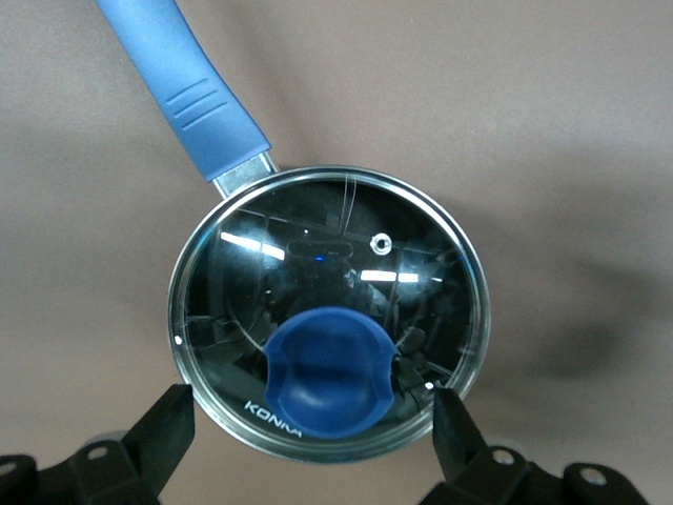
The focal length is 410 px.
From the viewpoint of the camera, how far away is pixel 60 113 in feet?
0.88

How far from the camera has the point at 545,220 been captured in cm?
29.4

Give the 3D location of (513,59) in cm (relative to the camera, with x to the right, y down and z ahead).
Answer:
(11.5, -13.1, 26.7)

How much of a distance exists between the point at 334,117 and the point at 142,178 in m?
0.14

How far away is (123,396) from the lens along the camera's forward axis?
319 millimetres

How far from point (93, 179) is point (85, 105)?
0.05m

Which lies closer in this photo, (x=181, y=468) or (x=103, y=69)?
(x=103, y=69)

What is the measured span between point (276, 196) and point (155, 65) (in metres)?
0.08

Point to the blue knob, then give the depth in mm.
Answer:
(329, 370), 180 mm

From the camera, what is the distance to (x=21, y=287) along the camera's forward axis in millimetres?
296

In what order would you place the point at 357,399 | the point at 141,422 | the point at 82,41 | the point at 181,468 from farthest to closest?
the point at 181,468 > the point at 82,41 > the point at 357,399 > the point at 141,422

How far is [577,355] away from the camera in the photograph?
0.32 metres

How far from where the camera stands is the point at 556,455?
34.4 cm

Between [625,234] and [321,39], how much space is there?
25.7 centimetres

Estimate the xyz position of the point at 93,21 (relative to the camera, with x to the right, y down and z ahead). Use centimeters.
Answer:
(-15.6, -14.9, 25.5)

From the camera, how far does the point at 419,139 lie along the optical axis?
0.28 m

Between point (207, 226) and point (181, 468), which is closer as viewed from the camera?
point (207, 226)

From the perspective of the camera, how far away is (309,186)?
0.665 feet
